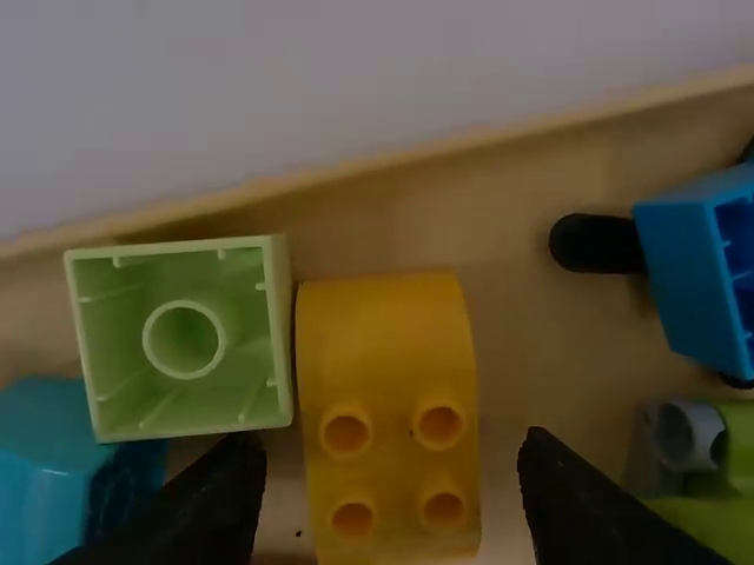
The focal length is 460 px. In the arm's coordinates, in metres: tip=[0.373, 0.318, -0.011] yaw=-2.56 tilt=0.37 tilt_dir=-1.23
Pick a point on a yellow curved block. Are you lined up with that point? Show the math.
Yellow curved block: pixel (387, 390)
Spot straight below the gripper: (389, 453)
Error right in the picture: about -0.001 m
Error up in the picture: about 0.016 m
Picture right, in the arm's axes = (cos(yaw), sin(yaw)) = (cos(-2.56), sin(-2.56)) = (-0.836, -0.549)
Picture up, in the arm's axes = (-sin(yaw), cos(yaw)) = (0.549, -0.836)
Move = error right * picture right + error up * picture up = -0.001 * (-0.836, -0.549) + 0.016 * (0.549, -0.836) = (0.010, -0.013) m
Goal = tip + move = (0.373, 0.318) + (0.010, -0.013) = (0.383, 0.305) m
Distance to move = sqrt(0.010^2 + (-0.013)^2) = 0.016 m
Lined up (within 0.02 m)? 0.016 < 0.02, so yes
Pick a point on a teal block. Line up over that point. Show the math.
Teal block: pixel (48, 472)
Spot straight below the gripper: (389, 453)
Error right in the picture: about -0.054 m
Error up in the picture: about 0.008 m (as if seen from straight overhead; perspective puts the point's pixel below the landing spot)
Picture right, in the arm's axes = (cos(yaw), sin(yaw)) = (cos(-2.56), sin(-2.56)) = (-0.836, -0.549)
Picture up, in the arm's axes = (-sin(yaw), cos(yaw)) = (0.549, -0.836)
Move = error right * picture right + error up * picture up = -0.054 * (-0.836, -0.549) + 0.008 * (0.549, -0.836) = (0.050, 0.023) m
Goal = tip + move = (0.373, 0.318) + (0.050, 0.023) = (0.423, 0.341) m
Distance to move = sqrt(0.050^2 + 0.023^2) = 0.055 m
Lined up already (within 0.02 m)? 0.055 >= 0.02, so no
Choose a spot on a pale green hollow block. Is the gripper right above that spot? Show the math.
Pale green hollow block: pixel (184, 337)
Spot straight below the gripper: (389, 453)
Error right in the picture: about -0.037 m
Error up in the picture: about 0.026 m
Picture right, in the arm's axes = (cos(yaw), sin(yaw)) = (cos(-2.56), sin(-2.56)) = (-0.836, -0.549)
Picture up, in the arm's axes = (-sin(yaw), cos(yaw)) = (0.549, -0.836)
Move = error right * picture right + error up * picture up = -0.037 * (-0.836, -0.549) + 0.026 * (0.549, -0.836) = (0.045, -0.001) m
Goal = tip + move = (0.373, 0.318) + (0.045, -0.001) = (0.418, 0.317) m
Distance to move = sqrt(0.045^2 + (-0.001)^2) = 0.045 m
Lined up (within 0.02 m)? 0.045 >= 0.02, so no
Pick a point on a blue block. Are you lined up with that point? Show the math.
Blue block: pixel (695, 271)
Spot straight below the gripper: (389, 453)
Error right in the picture: about 0.054 m
Error up in the picture: about 0.038 m
Picture right, in the arm's axes = (cos(yaw), sin(yaw)) = (cos(-2.56), sin(-2.56)) = (-0.836, -0.549)
Picture up, in the arm's axes = (-sin(yaw), cos(yaw)) = (0.549, -0.836)
Move = error right * picture right + error up * picture up = 0.054 * (-0.836, -0.549) + 0.038 * (0.549, -0.836) = (-0.024, -0.061) m
Goal = tip + move = (0.373, 0.318) + (-0.024, -0.061) = (0.349, 0.257) m
Distance to move = sqrt((-0.024)^2 + (-0.061)^2) = 0.066 m
Lined up (within 0.02 m)? 0.066 >= 0.02, so no
